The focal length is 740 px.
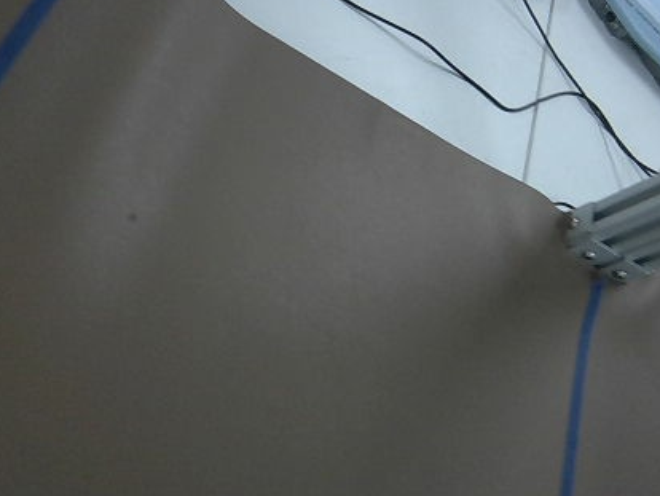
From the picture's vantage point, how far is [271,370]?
0.38 metres

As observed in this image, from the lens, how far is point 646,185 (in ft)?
1.54

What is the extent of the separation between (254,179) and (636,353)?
0.31 meters

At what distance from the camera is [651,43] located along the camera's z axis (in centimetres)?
84.0

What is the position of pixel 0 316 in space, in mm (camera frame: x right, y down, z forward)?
(-141, 29, 328)

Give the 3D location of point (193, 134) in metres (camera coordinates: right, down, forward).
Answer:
(-0.073, -0.061, 0.402)

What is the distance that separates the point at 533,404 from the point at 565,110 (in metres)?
0.40

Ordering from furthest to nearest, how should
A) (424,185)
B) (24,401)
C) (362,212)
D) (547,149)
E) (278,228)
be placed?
(547,149)
(424,185)
(362,212)
(278,228)
(24,401)

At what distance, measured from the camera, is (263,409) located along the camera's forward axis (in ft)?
1.23

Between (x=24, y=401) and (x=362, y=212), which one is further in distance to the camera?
(x=362, y=212)

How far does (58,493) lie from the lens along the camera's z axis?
0.32m

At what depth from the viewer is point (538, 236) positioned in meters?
0.51

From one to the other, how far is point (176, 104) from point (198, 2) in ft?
0.24

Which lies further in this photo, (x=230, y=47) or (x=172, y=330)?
(x=230, y=47)

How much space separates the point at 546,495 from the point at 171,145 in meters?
0.30

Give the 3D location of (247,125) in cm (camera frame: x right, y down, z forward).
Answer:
(-4.7, -7.0, 42.2)

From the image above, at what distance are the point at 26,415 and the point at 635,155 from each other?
2.231ft

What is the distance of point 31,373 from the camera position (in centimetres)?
32.7

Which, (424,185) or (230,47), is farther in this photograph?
(424,185)

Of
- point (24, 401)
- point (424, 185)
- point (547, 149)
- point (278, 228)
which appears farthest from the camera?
point (547, 149)

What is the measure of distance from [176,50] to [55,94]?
7.5cm

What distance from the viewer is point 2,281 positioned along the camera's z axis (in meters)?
0.33

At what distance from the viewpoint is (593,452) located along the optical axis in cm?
47.5
